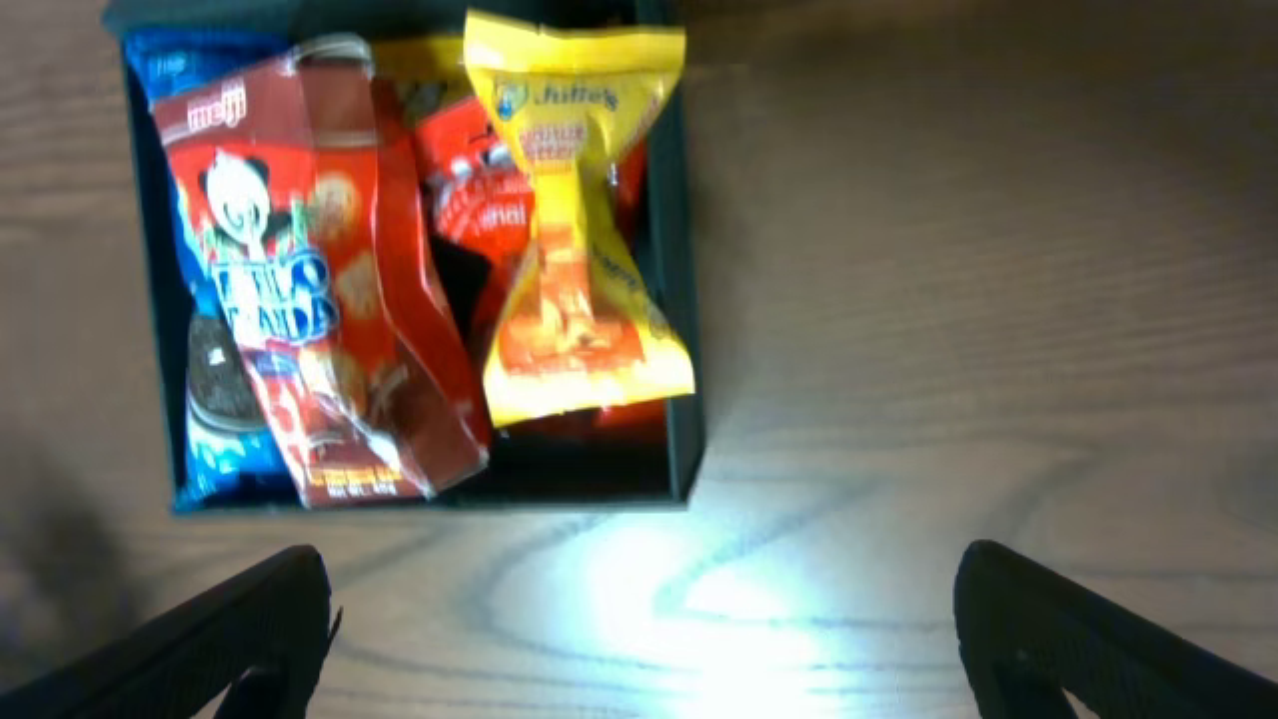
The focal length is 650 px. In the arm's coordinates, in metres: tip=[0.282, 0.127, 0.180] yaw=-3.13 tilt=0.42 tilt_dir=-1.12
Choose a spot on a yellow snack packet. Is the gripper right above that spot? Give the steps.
Yellow snack packet: pixel (574, 88)
Spot straight below the gripper: (718, 417)
Offset right in the picture ≈ -0.035 m
Offset up in the picture ≈ 0.106 m
Picture right, in the arm's axes = (cos(yaw), sin(yaw)) = (cos(-3.13), sin(-3.13)) = (-1.000, -0.012)
Picture up, in the arm's axes = (-sin(yaw), cos(yaw)) = (0.012, -1.000)
Move = offset right × picture right + offset up × picture up = -0.035 × (-1.000, -0.012) + 0.106 × (0.012, -1.000) = (0.036, -0.106) m
Goal = tip + move = (0.282, 0.127) + (0.036, -0.106) = (0.318, 0.021) m
Length of the move = √(0.036² + (-0.106)²) = 0.112 m
Lined up (within 0.02 m)? 0.112 ≥ 0.02, so no
